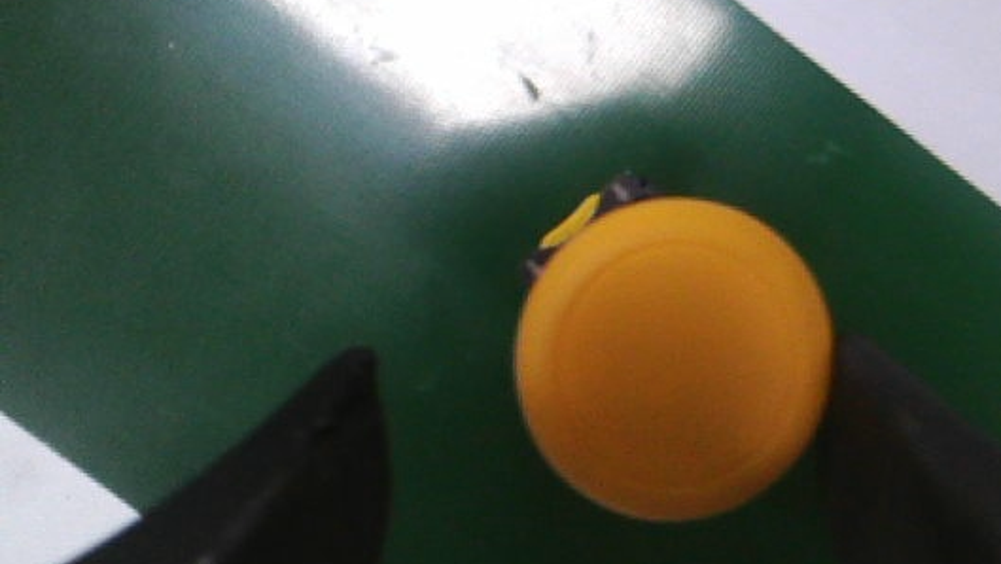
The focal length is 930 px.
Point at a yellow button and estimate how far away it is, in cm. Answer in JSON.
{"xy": [674, 358], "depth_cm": 10.7}
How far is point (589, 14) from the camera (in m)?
0.184
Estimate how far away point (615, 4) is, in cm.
18.4
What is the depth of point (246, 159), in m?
0.182
